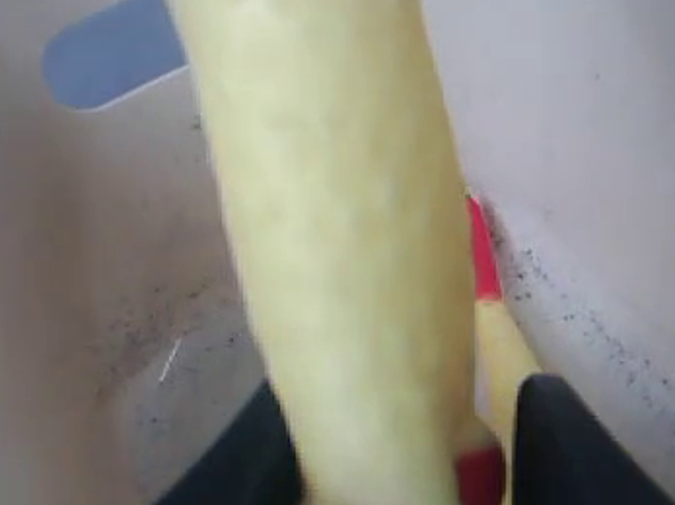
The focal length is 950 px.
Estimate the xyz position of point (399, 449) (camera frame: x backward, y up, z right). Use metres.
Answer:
(-0.086, -0.017, 0.006)

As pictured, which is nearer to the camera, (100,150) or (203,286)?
(100,150)

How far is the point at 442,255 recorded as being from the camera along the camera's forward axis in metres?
0.087

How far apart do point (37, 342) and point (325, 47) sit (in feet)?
0.640

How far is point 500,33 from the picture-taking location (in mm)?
261

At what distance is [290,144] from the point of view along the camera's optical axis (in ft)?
0.264

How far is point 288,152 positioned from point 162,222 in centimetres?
21.2

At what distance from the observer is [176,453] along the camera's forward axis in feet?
0.964

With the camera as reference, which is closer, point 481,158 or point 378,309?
point 378,309

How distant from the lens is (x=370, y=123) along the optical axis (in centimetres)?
8.0

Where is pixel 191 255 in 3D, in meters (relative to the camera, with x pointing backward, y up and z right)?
(-0.303, -0.001, -0.045)

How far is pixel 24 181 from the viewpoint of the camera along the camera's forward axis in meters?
0.242

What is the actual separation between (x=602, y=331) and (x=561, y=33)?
0.100m

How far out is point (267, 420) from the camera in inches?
4.01

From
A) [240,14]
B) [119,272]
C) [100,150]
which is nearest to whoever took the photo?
[240,14]

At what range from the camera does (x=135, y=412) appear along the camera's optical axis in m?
0.304

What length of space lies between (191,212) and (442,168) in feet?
0.697

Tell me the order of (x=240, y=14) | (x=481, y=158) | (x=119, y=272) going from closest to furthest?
1. (x=240, y=14)
2. (x=119, y=272)
3. (x=481, y=158)

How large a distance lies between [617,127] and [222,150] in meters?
0.183

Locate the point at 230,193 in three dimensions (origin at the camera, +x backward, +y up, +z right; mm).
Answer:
(-86, 5, -9)

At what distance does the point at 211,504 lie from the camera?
8.7 centimetres

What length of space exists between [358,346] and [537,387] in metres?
0.035
